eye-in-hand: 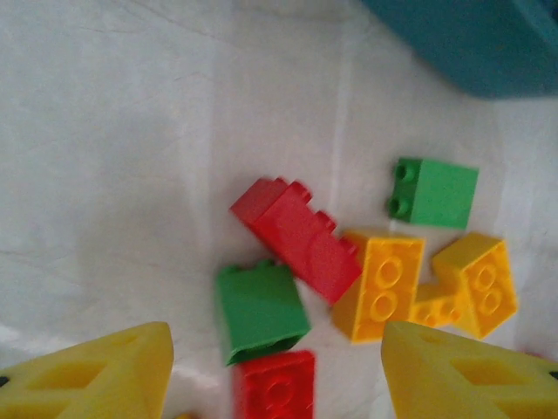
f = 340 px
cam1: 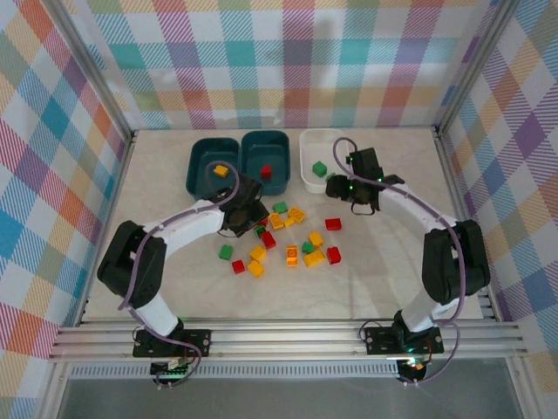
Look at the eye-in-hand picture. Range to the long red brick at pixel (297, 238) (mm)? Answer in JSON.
{"result_mm": 121}
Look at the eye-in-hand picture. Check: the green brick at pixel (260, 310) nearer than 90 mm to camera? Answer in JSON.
{"result": false}
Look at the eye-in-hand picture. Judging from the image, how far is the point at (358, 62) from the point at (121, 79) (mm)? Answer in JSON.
{"result_mm": 100}
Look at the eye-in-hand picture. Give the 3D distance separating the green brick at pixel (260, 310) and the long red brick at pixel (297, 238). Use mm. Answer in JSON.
{"result_mm": 30}
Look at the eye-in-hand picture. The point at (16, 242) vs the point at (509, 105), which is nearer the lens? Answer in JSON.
{"result": "point at (16, 242)"}
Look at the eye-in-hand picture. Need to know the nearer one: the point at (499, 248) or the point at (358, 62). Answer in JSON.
{"result": "point at (358, 62)"}
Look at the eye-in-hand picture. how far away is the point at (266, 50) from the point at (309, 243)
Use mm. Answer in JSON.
{"result_mm": 79}
